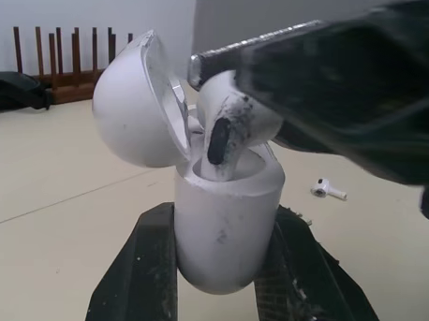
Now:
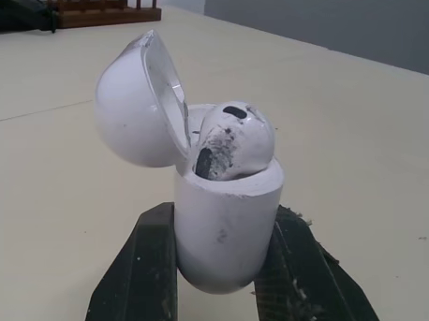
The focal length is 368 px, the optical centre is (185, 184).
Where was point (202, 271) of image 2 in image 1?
on the gripper
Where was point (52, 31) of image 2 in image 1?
[46, 108]
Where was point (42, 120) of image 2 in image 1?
[43, 205]
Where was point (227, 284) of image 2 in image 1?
on the gripper
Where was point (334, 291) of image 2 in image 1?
on the gripper
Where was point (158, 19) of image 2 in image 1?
hidden
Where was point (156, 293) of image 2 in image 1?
on the gripper
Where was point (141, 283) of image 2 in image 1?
on the gripper
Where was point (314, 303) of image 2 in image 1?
on the gripper
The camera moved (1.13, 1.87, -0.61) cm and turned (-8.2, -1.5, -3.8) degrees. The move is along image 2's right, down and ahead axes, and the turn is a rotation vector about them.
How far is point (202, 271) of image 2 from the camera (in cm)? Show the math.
In image 1: it moves with the camera, so can't triangulate
Depth ≈ 7.3 cm
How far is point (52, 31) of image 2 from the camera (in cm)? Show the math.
In image 1: (46, 108)
Lens distortion: small
Corrected for the turn = (46, 108) rotated by (8.2, 1.5, 3.8) degrees = (59, 43)
Parallax in y = 43 - 31 = 12 px
Pixels from centre = 43 - 184 = -141 px
Depth = (focal length · move down - pixels from centre · move ahead) / parallax = (368 · 1.87 - (-141) · (-0.61)) / 12 = (688.16 - 86.01) / 12 = 602.15 / 12 = 50.2 cm
